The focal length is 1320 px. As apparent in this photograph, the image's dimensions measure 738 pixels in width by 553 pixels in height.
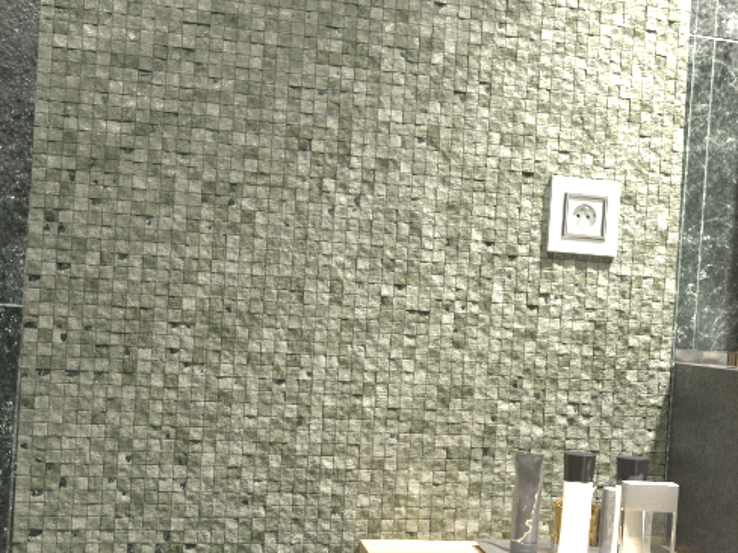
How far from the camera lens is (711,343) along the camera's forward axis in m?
2.28

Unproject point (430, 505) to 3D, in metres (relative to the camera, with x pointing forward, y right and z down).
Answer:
(2.21, 0.10, 0.38)

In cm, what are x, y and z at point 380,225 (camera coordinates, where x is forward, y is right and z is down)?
(221, 2, -8)

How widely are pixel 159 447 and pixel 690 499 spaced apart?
854 millimetres

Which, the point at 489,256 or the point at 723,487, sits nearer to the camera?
the point at 723,487

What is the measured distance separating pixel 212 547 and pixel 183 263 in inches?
17.8

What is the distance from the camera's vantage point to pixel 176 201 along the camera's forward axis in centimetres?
218

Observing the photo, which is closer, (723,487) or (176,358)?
(723,487)

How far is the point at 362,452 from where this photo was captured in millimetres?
2202

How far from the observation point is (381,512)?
7.23 feet

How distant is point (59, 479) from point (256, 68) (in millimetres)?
708

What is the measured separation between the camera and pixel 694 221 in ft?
7.48

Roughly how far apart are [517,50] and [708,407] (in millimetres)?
681

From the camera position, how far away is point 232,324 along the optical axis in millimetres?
2184

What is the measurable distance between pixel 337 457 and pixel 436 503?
181mm

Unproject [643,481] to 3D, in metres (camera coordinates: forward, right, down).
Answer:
(2.01, 0.42, 0.32)

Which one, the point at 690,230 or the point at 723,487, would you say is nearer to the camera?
the point at 723,487

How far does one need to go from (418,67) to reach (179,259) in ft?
1.62

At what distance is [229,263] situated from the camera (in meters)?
2.19

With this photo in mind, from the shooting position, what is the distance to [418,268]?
2217 mm

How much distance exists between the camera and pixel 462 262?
2.23m
